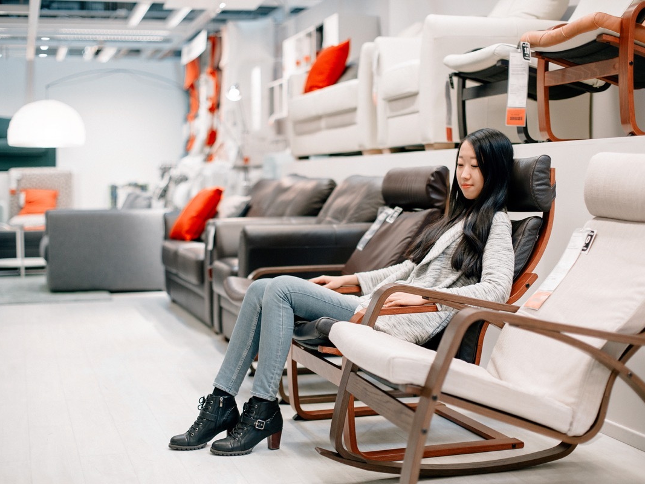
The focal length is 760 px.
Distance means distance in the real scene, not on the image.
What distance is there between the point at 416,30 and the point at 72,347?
3100 millimetres

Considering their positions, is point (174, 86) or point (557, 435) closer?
point (557, 435)

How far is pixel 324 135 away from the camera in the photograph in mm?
5242

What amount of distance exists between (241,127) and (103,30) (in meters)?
2.22

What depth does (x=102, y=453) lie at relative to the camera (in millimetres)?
2322

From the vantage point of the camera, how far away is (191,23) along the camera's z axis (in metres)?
9.44

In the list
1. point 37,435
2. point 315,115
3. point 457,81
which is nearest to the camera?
point 37,435

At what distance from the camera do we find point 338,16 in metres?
6.67

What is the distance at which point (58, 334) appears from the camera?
428 centimetres

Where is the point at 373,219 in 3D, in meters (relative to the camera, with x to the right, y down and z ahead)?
(0.25, -0.11, 3.68)

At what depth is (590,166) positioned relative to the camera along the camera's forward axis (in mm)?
2168

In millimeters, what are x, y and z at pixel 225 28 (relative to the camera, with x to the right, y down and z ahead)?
(-1199, -2631, 9375)

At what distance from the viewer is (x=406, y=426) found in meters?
1.81

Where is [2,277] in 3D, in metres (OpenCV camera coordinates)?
(-2.88, 0.32, 6.86)

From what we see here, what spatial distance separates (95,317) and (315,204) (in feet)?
5.35

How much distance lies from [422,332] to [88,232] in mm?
4017

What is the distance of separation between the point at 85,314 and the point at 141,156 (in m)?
7.62

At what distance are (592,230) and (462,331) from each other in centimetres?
70

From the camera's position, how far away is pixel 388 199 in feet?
10.7

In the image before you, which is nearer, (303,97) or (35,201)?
(303,97)

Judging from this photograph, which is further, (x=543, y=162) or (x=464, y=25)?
(x=464, y=25)

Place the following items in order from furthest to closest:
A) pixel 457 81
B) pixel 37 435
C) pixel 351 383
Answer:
pixel 457 81
pixel 37 435
pixel 351 383

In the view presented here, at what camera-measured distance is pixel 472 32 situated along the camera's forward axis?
361cm
